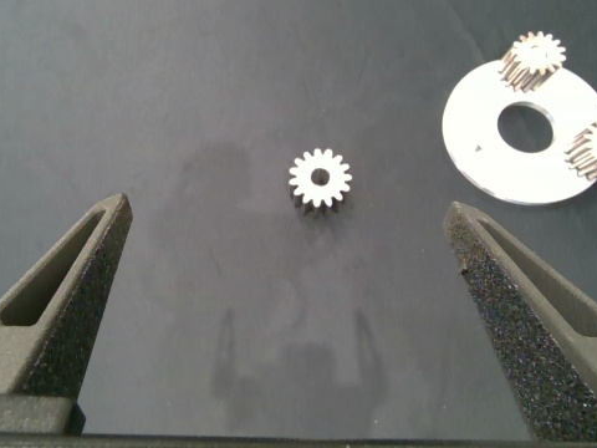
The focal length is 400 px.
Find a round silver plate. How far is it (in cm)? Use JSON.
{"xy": [526, 178], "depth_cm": 34.3}
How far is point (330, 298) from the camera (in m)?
0.332
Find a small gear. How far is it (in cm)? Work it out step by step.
Location: (320, 178)
Endpoints: (289, 187), (351, 175)
Apparent size = sqrt((351 - 289)**2 + (187 - 175)**2) = 63 px
True size ~ 5.1 cm
Distance = focal length * true size / apparent size = 400 * 5.1 / 63 = 32.4 cm
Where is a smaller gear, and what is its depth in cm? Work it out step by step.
Location: (532, 60)
Endpoints: (513, 43), (548, 77)
Apparent size = sqrt((548 - 513)**2 + (77 - 43)**2) = 49 px
True size ~ 4.2 cm
Distance = focal length * true size / apparent size = 400 * 4.2 / 49 = 34.3 cm
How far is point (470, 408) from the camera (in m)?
0.303
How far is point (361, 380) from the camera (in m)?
0.314
